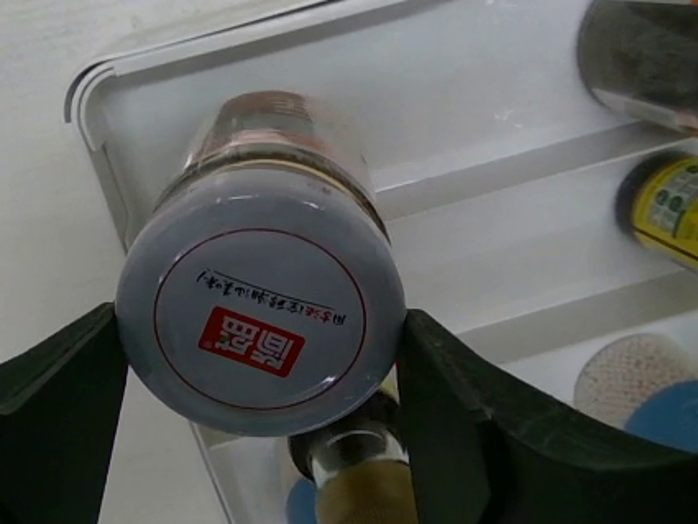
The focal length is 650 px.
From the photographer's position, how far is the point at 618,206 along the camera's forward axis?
303 mm

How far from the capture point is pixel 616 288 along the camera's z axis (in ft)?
1.06

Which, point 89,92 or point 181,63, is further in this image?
point 181,63

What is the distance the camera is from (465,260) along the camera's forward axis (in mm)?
299

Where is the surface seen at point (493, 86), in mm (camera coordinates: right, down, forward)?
(58, -72, 268)

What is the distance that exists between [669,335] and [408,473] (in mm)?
228

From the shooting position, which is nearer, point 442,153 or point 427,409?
point 427,409

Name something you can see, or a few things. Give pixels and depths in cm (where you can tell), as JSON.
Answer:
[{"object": "white divided tray", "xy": [101, 96]}, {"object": "squat jar", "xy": [261, 326], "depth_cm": 13.2}]

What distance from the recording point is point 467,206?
289mm

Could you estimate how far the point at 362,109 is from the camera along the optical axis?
260 mm

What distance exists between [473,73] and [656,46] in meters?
0.07

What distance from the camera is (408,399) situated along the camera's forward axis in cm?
13.4

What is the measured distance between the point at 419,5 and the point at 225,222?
163mm

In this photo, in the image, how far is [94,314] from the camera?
13.2 centimetres

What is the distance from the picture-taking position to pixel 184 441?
0.32 meters

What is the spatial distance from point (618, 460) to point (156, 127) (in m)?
0.22

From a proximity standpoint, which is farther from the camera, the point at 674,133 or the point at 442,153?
the point at 674,133

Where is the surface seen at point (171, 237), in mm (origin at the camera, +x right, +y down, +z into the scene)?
(-35, -5, 123)
